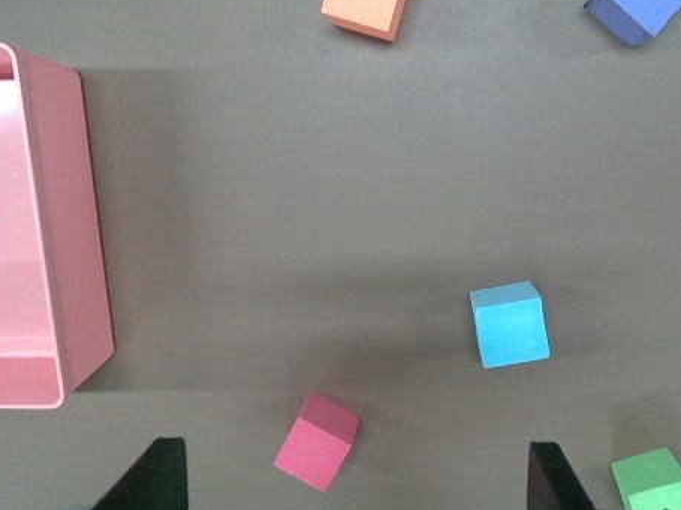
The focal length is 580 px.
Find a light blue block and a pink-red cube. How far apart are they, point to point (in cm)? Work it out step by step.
Light blue block: at (509, 317), depth ≈ 52.7 cm
Pink-red cube: at (318, 446), depth ≈ 56.1 cm
Gap in the image plane ≈ 22.1 cm
Depth gap = 56.1 − 52.7 = 3.4 cm
Total distance = √(gap in the image plane² + depth gap²) = √(22.1² + 3.4²) = 22.4 cm
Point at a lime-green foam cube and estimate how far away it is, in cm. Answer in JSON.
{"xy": [656, 491], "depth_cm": 55.2}
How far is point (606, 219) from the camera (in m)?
0.566
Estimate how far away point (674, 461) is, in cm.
57.9
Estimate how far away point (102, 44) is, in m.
0.565
